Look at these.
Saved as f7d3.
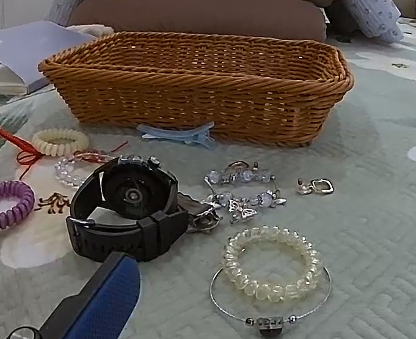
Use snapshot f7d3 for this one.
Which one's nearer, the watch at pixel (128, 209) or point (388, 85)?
the watch at pixel (128, 209)
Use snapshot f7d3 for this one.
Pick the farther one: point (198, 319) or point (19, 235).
point (19, 235)
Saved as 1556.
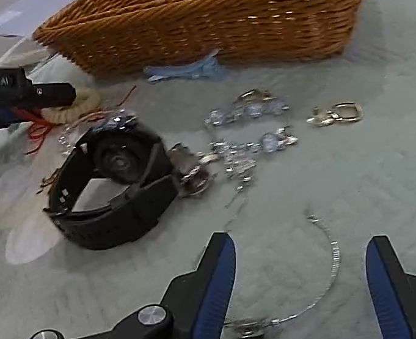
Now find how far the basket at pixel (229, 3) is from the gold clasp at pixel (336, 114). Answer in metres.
0.091 metres
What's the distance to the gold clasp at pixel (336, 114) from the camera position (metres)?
0.195 metres
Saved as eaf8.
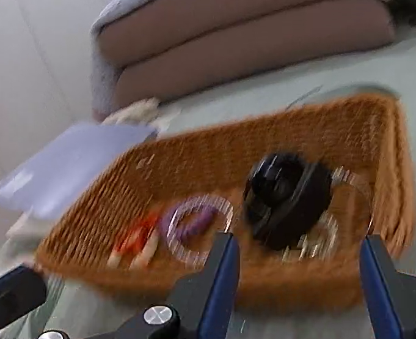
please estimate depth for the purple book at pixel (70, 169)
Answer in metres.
0.549 metres
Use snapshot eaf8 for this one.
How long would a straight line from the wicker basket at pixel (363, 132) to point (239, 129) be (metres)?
0.113 metres
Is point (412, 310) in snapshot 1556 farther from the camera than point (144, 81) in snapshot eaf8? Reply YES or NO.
NO
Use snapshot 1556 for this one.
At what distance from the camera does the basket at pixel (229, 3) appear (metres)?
0.208 metres
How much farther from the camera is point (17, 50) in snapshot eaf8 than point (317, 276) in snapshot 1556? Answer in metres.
1.153 metres
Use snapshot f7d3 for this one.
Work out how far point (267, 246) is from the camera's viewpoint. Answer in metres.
0.206 metres
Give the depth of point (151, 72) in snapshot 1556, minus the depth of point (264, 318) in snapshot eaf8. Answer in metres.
0.064 metres
